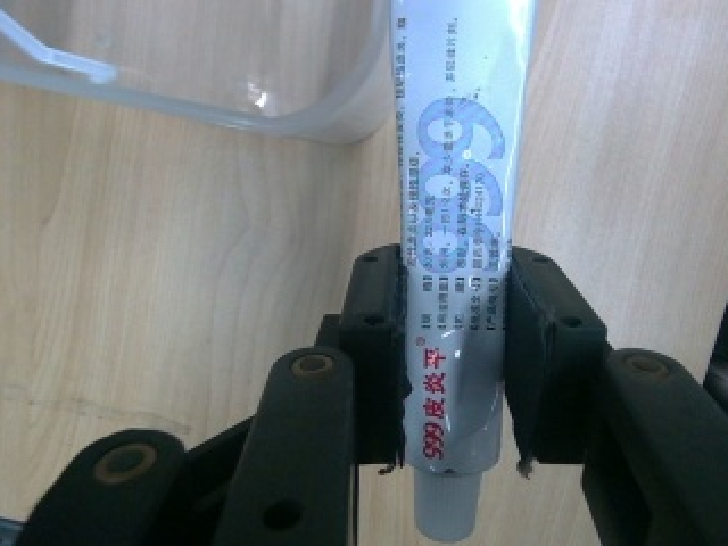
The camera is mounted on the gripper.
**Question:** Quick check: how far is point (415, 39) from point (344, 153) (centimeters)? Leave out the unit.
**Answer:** 17.3

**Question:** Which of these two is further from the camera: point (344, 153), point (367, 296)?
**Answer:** point (344, 153)

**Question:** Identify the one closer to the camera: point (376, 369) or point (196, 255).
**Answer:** point (376, 369)

